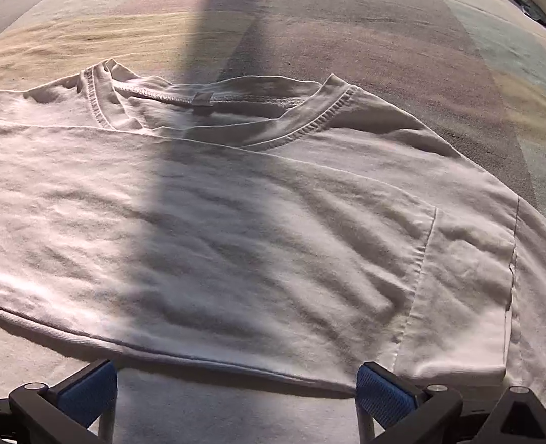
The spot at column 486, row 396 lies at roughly 131 millimetres from the camera.
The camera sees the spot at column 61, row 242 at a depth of 170 millimetres.
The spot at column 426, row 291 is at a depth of 157 millimetres.
